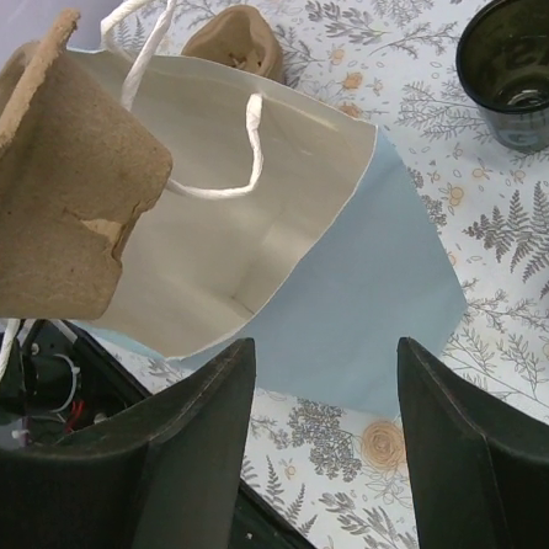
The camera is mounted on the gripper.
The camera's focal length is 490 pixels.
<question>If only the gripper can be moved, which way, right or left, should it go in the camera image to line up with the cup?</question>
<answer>Right</answer>
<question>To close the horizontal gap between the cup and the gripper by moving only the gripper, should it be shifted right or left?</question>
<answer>Right</answer>
